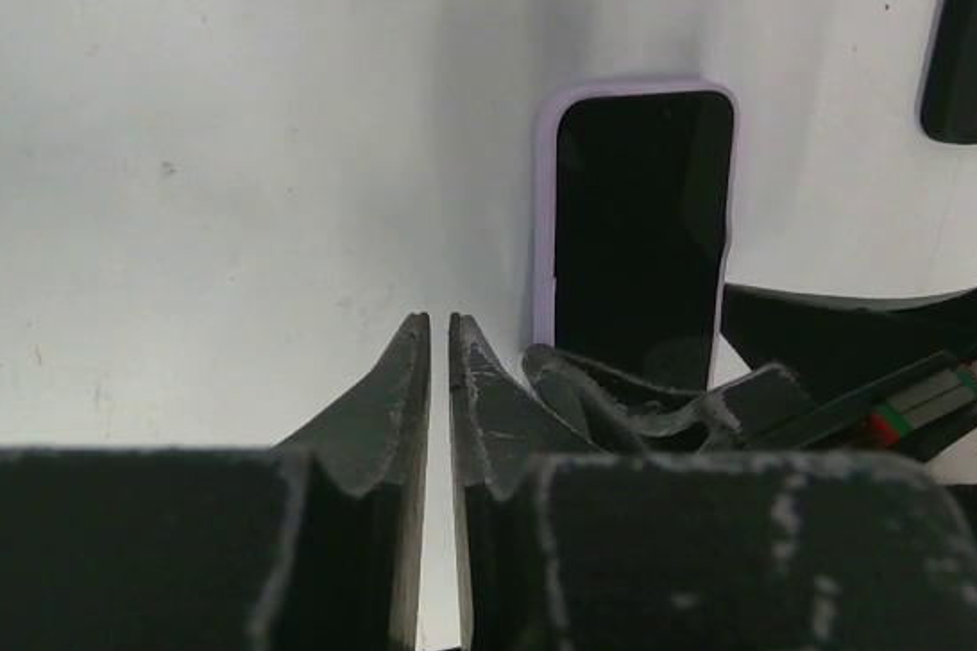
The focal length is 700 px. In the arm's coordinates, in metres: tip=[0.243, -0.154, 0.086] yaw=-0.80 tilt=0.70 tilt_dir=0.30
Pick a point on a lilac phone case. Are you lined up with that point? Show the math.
Lilac phone case: at (571, 95)
Going straight down, the gripper lands at: (347, 234)
Offset right in the picture: about 0.076 m
Offset up in the picture: about 0.041 m
Picture right, in the arm's axes = (cos(yaw), sin(yaw)) = (cos(-0.80), sin(-0.80)) = (0.697, -0.717)
Picture up, in the arm's axes = (-sin(yaw), cos(yaw)) = (0.717, 0.697)
Move = offset right * picture right + offset up * picture up = 0.076 * (0.697, -0.717) + 0.041 * (0.717, 0.697) = (0.082, -0.026) m
New position = tip + move = (0.243, -0.154) + (0.082, -0.026) = (0.325, -0.180) m
Length of the move = sqrt(0.082^2 + (-0.026)^2) = 0.086 m
Lined up (within 0.02 m)? 0.086 >= 0.02, so no
